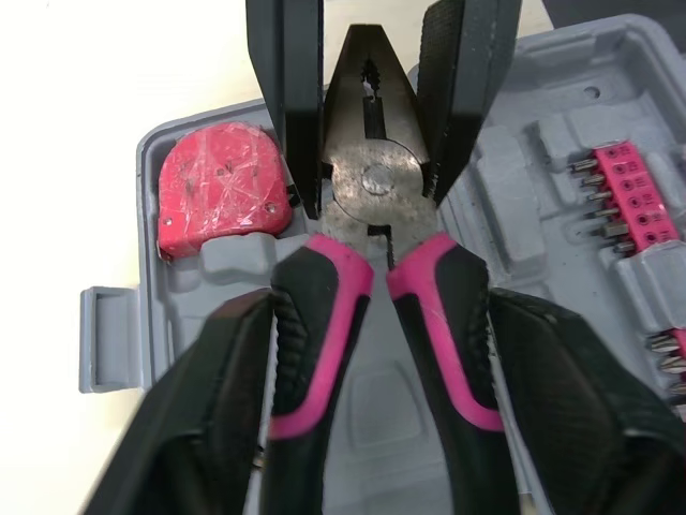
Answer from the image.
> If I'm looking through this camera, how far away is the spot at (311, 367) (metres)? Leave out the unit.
0.075
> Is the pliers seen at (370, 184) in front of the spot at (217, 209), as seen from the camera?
Yep.
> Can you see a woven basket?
Nope.
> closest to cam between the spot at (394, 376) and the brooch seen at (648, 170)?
No brooch in this image.
